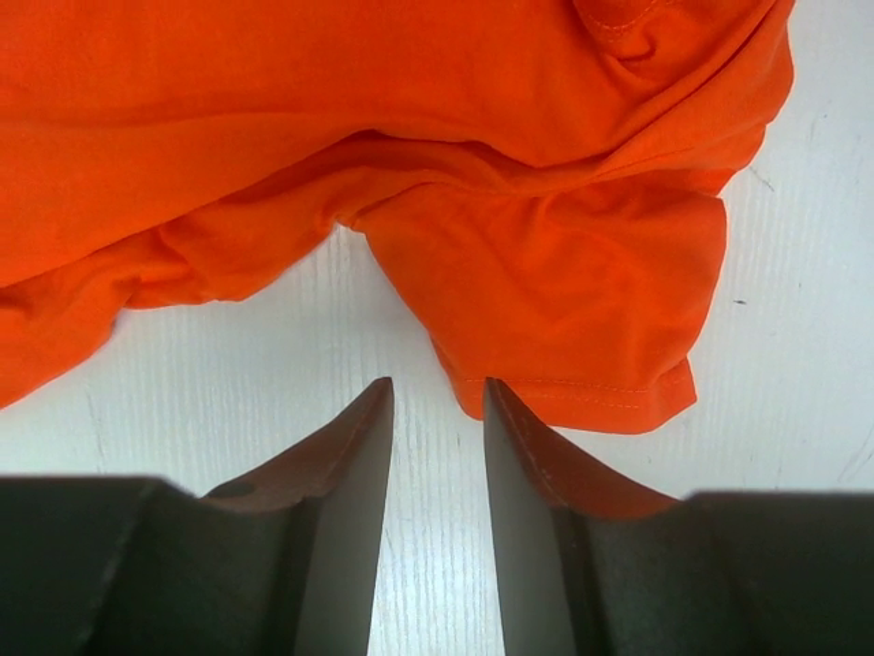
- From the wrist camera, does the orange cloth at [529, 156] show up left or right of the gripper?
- I'd say right.
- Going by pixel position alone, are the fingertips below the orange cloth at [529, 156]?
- Yes.
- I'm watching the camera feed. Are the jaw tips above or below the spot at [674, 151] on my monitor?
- In the photo, the jaw tips are below the spot at [674, 151].
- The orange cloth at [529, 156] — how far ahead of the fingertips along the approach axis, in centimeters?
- 9.6 cm.
